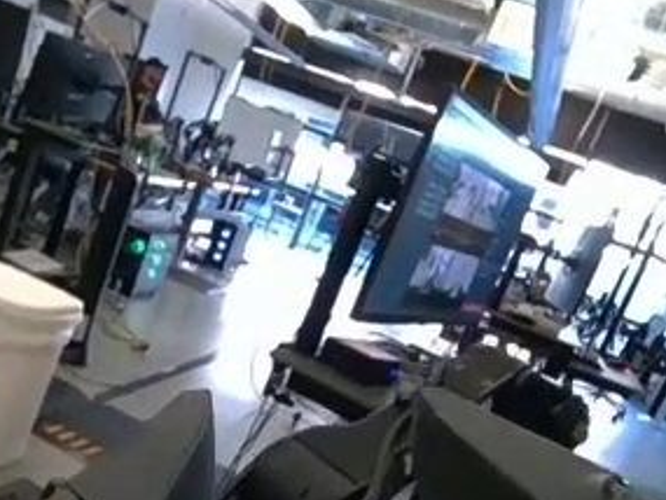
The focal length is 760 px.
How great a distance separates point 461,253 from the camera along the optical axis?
1608 millimetres

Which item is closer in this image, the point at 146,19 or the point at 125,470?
the point at 125,470

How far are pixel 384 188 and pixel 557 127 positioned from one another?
183.85 inches

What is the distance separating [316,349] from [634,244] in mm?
4613

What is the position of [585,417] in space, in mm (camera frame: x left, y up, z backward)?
(-194, -131, -607)

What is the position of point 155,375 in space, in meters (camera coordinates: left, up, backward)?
(0.924, -0.648, -3.824)

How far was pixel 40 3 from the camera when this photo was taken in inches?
220.26

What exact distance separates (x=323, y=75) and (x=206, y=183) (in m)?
1.27

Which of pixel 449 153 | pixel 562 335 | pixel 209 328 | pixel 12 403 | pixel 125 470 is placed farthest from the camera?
pixel 209 328

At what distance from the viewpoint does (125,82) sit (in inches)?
177.22

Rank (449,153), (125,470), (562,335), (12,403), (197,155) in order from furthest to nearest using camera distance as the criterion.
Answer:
(197,155), (562,335), (12,403), (449,153), (125,470)

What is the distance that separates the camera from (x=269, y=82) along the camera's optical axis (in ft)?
19.22

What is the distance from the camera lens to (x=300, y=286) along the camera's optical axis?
18.615 ft

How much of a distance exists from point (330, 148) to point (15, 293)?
365.3 centimetres

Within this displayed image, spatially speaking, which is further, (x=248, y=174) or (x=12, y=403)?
(x=248, y=174)

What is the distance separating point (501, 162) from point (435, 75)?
4.54 metres

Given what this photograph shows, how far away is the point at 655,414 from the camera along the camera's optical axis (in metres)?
5.40

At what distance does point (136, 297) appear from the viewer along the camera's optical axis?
4982 mm

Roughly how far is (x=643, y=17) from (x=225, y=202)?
2.99m

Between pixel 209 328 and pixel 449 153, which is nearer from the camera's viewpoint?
pixel 449 153

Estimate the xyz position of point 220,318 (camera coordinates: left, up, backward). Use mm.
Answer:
(798, -487, -5275)

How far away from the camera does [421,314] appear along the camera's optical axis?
155.9 centimetres

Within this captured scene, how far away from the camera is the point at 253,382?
4310 millimetres
